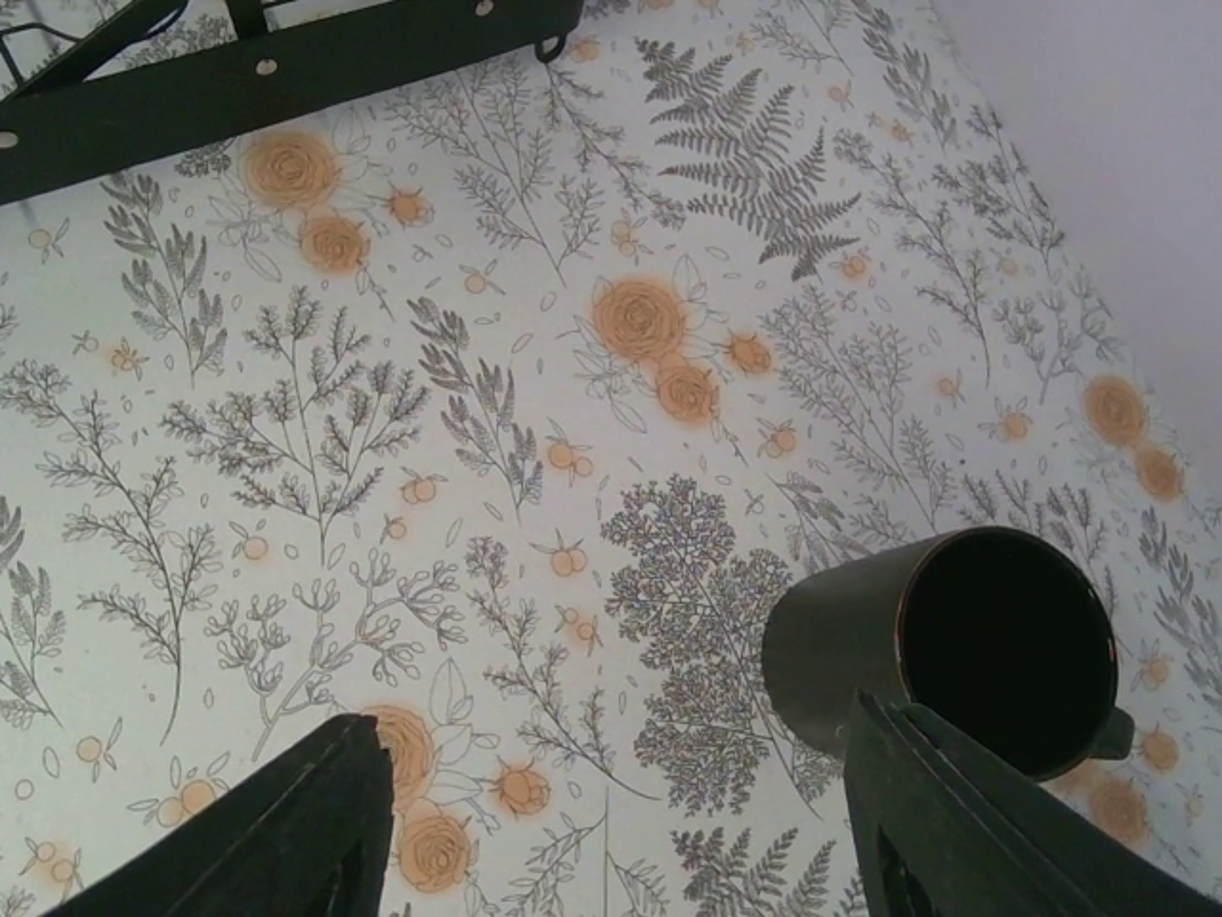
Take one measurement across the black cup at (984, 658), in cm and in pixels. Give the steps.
Actual span ~ 13.0 cm
Edge pixels: (774, 706), (1110, 630)
Span in pixels = sqrt((1110 - 774)**2 + (706 - 630)**2) = 344 px
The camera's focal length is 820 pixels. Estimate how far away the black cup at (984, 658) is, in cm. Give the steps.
Distance from the camera = focal length * actual span / span in pixels = 820 * 13.0 / 344 = 31.0 cm
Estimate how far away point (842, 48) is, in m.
0.46
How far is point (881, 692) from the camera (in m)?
0.27
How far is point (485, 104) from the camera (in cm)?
40.1
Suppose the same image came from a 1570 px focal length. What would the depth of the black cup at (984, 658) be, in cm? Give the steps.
Distance from the camera = focal length * actual span / span in pixels = 1570 * 13.0 / 344 = 59.3 cm
